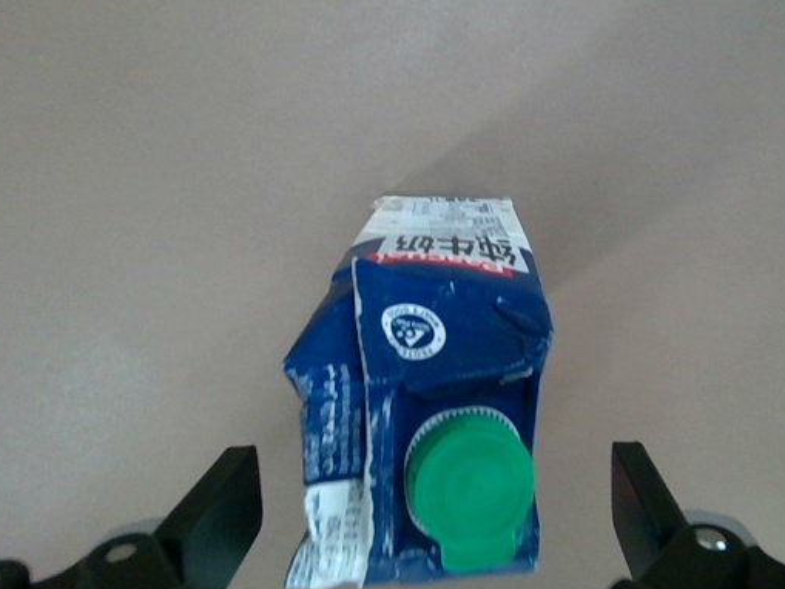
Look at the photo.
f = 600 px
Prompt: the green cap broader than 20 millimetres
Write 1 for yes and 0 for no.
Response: 1

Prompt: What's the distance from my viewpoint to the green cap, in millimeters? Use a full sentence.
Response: The distance between the lens and the green cap is 144 millimetres.

